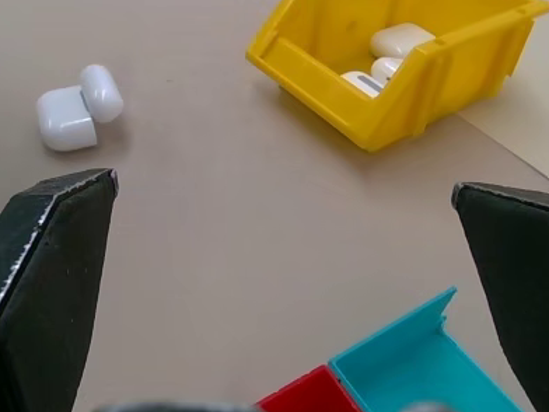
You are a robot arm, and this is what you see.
Q1. Let me check the distance from the open white case at 79,107 to the spot at pixel 503,320.
Options: 8.0 in | 11.2 in
A1. 11.2 in

Q2. Tell me whether the open white case at 79,107 is closer to the camera than the spot at pixel 520,330.
Options: No | Yes
A2. No

Q3. Is the spot at pixel 503,320 less than 5 in out from the lens?
Options: No | Yes
A3. Yes

Q4. Next: depth of the spot at pixel 182,66 minus depth of the spot at pixel 352,164.
Options: 2.3 in | 4.2 in | 1.3 in
A4. 2.3 in

Q5. How far does the spot at pixel 520,330 sit from the spot at pixel 115,95?
Options: 20.9 in | 11.0 in | 39.5 in
A5. 11.0 in

Q6. Of the spot at pixel 115,95 and the spot at pixel 437,20, which is a longer way from the camera?
Options: the spot at pixel 437,20 | the spot at pixel 115,95
A6. the spot at pixel 437,20

Q7. distance from the spot at pixel 352,164 to the spot at pixel 167,63?
Options: 6.3 in | 3.0 in | 4.3 in
A7. 6.3 in

